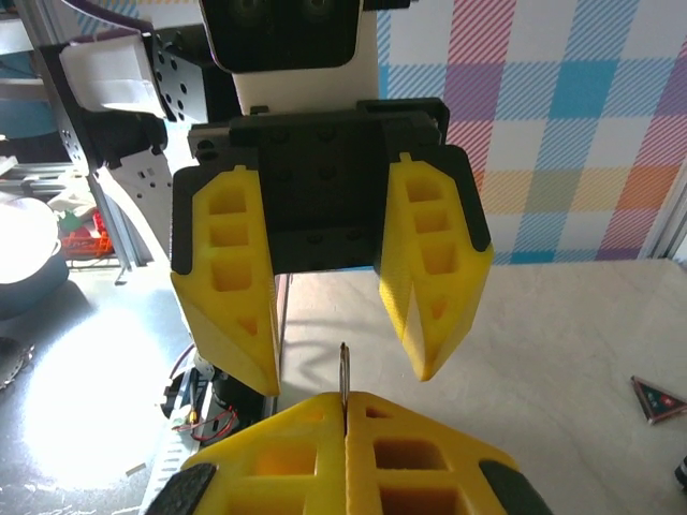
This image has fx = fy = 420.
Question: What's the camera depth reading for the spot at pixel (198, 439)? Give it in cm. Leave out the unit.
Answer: 49.7

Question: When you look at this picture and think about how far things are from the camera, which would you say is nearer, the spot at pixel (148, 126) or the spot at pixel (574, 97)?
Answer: spot at pixel (148, 126)

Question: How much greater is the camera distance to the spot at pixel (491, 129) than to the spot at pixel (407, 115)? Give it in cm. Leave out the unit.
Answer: 53.4

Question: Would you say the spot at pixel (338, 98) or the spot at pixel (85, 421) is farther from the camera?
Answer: spot at pixel (85, 421)

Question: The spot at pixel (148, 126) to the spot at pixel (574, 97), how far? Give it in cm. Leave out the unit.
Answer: 62.3

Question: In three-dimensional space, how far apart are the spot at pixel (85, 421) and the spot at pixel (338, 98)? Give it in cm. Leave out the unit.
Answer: 55.8

